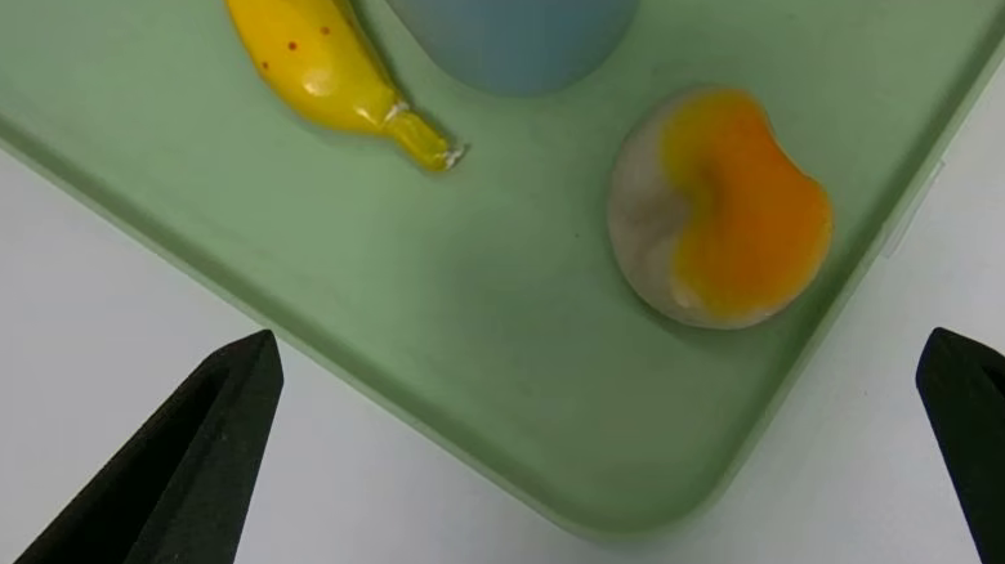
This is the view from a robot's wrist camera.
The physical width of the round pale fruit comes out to 5.2 cm.
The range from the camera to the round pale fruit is 19.6 cm.
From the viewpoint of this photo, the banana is 23.5 cm away.
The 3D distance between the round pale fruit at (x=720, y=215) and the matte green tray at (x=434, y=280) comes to 9.3 cm.
